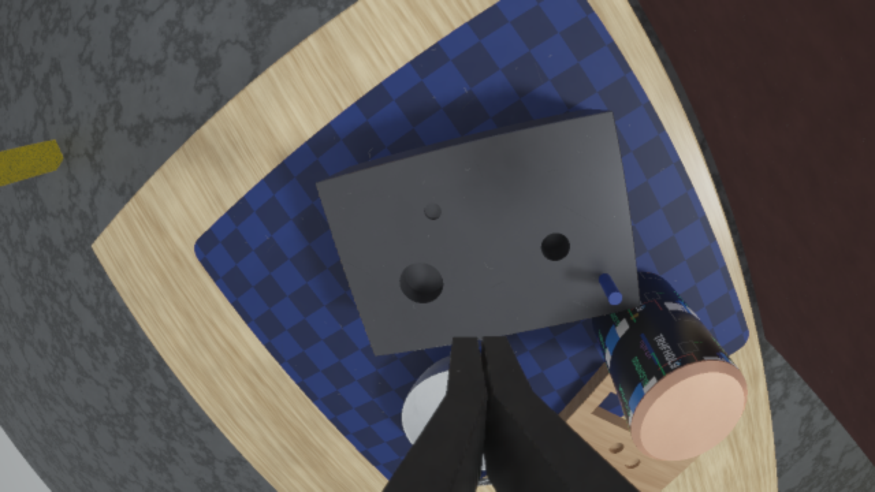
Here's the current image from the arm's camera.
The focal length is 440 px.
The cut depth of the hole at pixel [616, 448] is 0.006 meters.
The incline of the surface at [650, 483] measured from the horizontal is 0°.
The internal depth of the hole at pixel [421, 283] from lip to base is 0.014 meters.
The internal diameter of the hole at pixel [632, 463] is 0.014 meters.
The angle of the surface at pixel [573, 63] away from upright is 90°.
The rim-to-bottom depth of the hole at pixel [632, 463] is 0.004 meters.
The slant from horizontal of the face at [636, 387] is 90°.
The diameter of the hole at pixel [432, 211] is 0.009 meters.
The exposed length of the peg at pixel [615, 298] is 0.025 meters.
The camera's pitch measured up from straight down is 20°.
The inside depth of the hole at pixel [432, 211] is 0.003 meters.
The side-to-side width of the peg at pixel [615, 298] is 0.007 meters.
